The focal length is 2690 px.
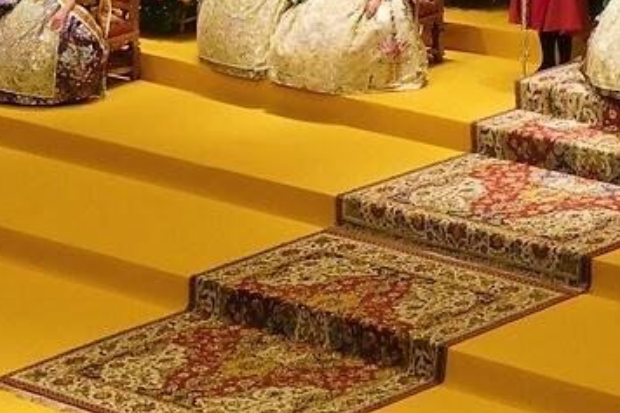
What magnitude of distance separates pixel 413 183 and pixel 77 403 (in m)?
2.03

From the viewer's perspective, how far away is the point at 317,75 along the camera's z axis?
11.6 metres

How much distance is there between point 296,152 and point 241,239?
78 cm

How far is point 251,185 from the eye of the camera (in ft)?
35.8

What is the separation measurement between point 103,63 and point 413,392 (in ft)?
10.3

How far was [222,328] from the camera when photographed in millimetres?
10029

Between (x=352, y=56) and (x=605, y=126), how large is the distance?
1.15 metres

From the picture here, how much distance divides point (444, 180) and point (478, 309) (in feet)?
3.76

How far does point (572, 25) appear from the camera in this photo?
11.5m

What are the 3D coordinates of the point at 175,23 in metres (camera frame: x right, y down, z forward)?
(-0.64, -0.86, 12.68)

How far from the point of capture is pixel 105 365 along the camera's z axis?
9.69 metres

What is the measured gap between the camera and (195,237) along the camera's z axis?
10.6 meters

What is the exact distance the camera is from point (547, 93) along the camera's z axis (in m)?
11.3

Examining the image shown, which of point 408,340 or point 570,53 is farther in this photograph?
point 570,53

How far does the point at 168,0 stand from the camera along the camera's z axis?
12611mm

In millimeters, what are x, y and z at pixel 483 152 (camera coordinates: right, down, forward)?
(717, -224, 11165)

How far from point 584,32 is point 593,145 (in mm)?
968

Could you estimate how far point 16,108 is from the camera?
471 inches

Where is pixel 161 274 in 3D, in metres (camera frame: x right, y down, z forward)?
(-0.57, 0.26, 10.26)

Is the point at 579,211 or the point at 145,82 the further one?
the point at 145,82
